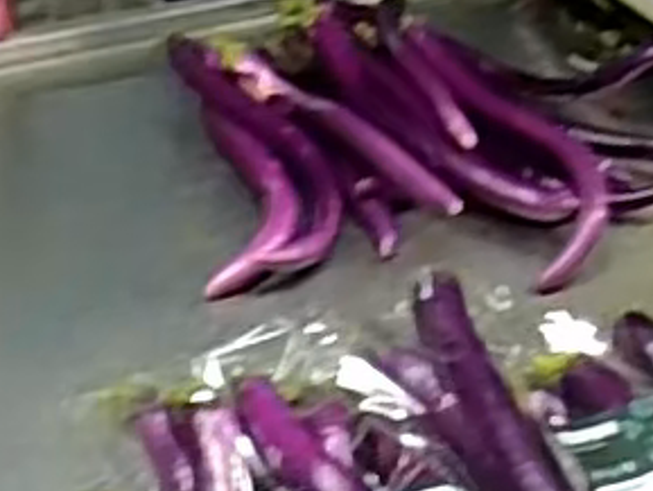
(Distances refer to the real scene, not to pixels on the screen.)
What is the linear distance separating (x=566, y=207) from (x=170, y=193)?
321 mm

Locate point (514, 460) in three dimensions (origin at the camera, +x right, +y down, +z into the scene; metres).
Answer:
(0.079, 0.090, 0.583)

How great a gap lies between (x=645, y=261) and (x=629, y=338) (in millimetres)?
274

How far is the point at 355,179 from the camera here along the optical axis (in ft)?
3.529

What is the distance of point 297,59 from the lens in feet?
4.034

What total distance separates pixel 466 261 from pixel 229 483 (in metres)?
0.452

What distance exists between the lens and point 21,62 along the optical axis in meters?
1.255

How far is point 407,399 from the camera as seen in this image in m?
0.641

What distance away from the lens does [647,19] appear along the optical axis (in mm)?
1275

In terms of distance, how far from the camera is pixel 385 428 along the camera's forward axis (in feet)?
2.058

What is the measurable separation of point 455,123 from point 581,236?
138mm

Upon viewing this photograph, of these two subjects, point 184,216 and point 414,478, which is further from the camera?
point 184,216

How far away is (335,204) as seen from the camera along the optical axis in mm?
1042

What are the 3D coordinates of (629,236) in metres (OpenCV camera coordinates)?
(0.227, -0.007, 1.041)

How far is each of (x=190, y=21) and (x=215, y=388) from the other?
0.701 metres

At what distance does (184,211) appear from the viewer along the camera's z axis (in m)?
1.088

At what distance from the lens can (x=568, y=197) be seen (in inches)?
39.60

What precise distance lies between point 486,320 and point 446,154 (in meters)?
0.146

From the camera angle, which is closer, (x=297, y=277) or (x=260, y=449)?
(x=260, y=449)

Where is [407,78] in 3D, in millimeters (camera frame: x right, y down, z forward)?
(66, -134, 1132)
